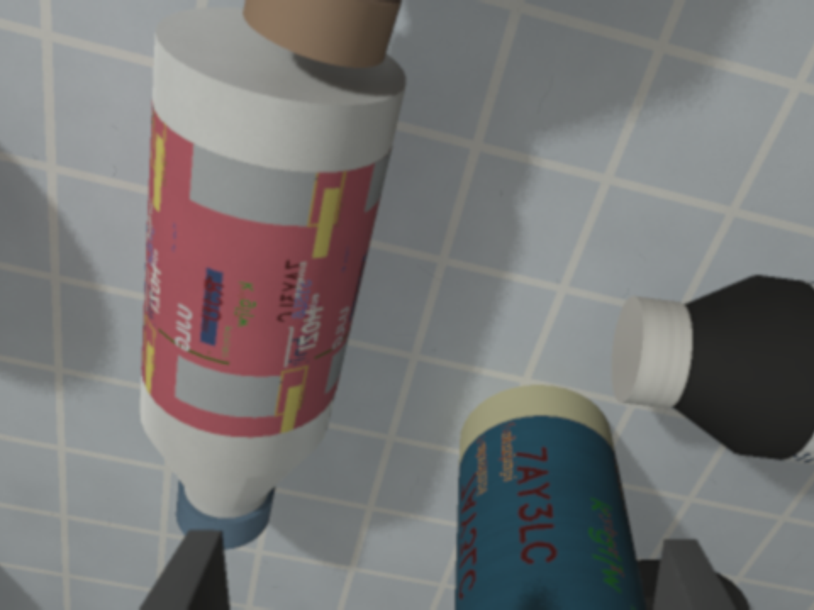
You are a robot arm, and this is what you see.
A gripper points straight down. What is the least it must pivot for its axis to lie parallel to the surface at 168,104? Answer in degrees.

44

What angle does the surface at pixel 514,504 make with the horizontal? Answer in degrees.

90

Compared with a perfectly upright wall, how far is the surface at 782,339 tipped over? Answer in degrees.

32

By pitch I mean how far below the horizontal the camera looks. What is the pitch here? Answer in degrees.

55

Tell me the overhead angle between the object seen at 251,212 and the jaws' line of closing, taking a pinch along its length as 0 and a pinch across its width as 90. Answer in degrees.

77

